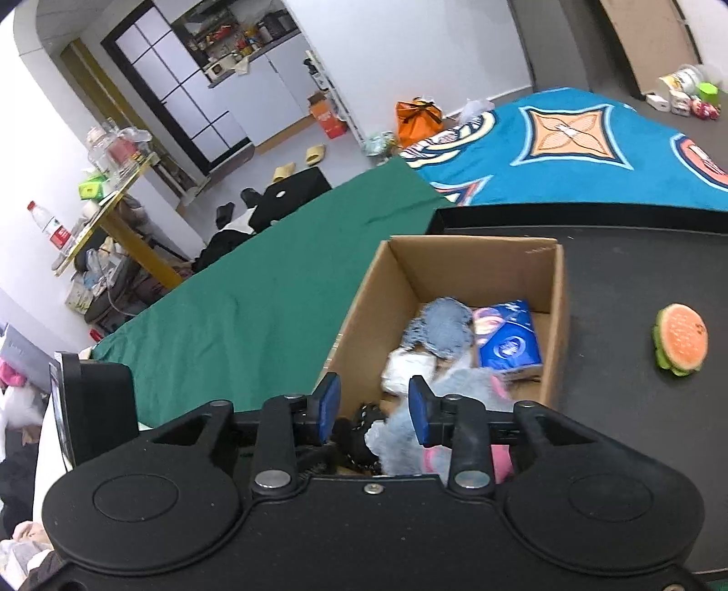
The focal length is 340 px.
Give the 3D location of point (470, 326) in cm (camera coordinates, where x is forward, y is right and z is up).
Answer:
(29.8, 8.7, -2.4)

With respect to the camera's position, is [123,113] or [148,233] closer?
[148,233]

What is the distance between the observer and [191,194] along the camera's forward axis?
2652mm

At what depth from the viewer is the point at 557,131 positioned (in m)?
0.425

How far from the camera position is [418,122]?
3.904 ft

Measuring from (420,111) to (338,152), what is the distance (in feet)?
2.246

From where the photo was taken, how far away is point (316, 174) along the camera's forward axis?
3.946 ft

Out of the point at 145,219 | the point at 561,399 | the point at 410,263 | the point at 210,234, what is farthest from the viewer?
the point at 210,234

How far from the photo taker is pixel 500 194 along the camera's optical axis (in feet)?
1.343

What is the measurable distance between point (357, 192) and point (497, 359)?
40.4cm

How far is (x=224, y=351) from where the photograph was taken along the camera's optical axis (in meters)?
0.476

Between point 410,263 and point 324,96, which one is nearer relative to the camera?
point 410,263

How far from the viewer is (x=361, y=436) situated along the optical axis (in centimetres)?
24.0

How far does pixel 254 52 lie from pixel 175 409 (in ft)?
8.263

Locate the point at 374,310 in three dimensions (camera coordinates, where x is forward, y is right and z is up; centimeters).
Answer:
(27.5, 0.0, -0.9)

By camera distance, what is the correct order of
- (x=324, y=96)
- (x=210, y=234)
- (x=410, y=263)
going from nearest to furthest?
(x=410, y=263) < (x=324, y=96) < (x=210, y=234)

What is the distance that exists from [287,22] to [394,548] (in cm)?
285.3

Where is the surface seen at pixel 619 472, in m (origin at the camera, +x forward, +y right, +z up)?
(0.049, 0.050, -0.035)

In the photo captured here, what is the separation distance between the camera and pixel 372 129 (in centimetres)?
136.4

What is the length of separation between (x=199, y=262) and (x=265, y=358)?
3.489 ft

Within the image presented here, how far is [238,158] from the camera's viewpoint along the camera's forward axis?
2.653 metres

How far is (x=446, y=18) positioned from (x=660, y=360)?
147.5 cm

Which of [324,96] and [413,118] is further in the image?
[324,96]
